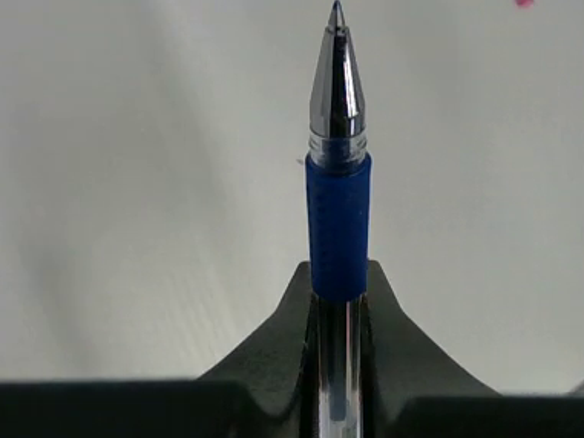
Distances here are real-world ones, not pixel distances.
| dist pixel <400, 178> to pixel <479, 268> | 79 millimeters |
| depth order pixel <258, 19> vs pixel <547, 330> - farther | pixel <547, 330> |
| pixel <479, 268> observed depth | 360 millimeters |
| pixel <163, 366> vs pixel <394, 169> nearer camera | pixel <163, 366> |
